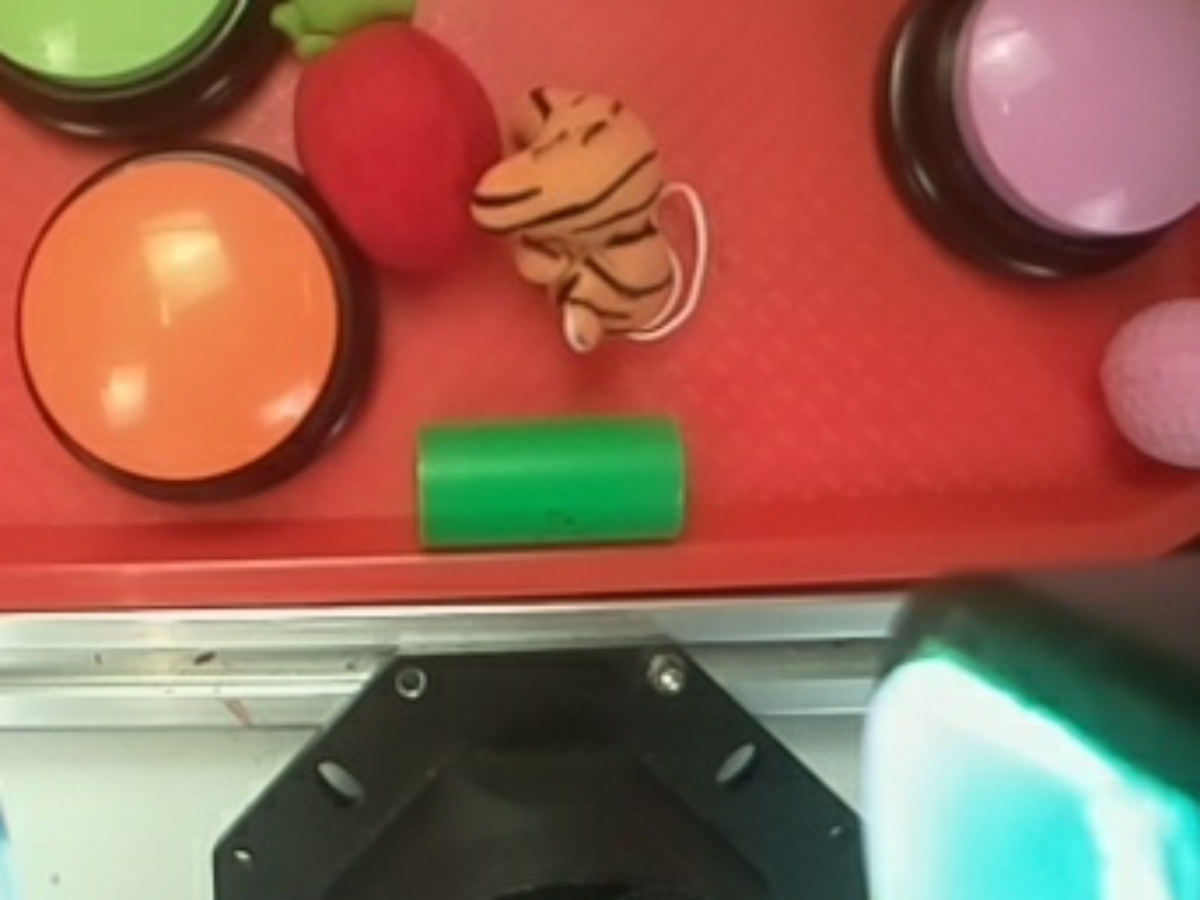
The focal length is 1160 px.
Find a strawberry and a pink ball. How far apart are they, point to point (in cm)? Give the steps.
Strawberry: at (390, 131), depth: about 26.4 cm
Pink ball: at (1198, 386), depth: about 27.2 cm
Difference across the image: about 20.4 cm
Depth difference = 27.2 - 26.4 = 0.8 cm
Distance = sqrt(difference across the image^2 + depth difference^2) = sqrt(20.4^2 + 0.8^2) = 20.4 cm
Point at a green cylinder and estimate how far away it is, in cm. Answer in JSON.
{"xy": [554, 485], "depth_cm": 27.8}
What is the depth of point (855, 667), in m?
0.296
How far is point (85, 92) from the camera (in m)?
0.282
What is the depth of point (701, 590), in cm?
29.6
